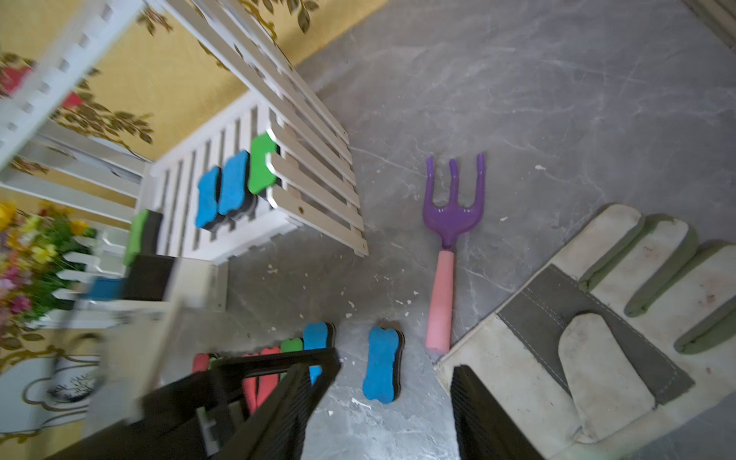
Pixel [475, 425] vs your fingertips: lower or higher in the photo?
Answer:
lower
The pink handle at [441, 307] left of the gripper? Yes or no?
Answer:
no
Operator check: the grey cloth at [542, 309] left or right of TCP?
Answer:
right
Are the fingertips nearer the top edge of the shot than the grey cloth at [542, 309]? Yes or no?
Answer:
no
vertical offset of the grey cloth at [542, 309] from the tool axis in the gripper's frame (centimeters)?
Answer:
8.7 cm down
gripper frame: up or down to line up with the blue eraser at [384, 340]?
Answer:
down
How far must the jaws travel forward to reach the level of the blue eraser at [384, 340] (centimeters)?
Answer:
about 15.0 cm
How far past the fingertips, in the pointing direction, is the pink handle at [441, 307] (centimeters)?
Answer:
about 15.5 cm
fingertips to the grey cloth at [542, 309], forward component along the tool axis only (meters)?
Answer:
about 0.133 m
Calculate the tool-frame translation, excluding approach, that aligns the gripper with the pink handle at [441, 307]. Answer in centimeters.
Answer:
6.9 cm right and 10.6 cm down
